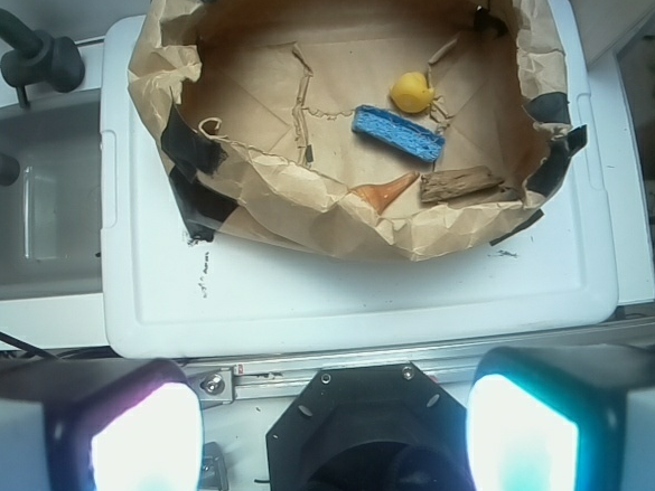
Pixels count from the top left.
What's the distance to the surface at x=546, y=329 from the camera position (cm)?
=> 27.6 cm.
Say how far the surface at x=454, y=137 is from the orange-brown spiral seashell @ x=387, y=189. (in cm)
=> 6.6 cm.
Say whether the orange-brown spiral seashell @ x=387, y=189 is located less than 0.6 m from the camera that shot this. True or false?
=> True.
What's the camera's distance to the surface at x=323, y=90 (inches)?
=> 11.0 in.
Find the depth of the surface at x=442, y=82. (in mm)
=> 280 mm.
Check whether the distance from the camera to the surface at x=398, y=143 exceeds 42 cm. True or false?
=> False.
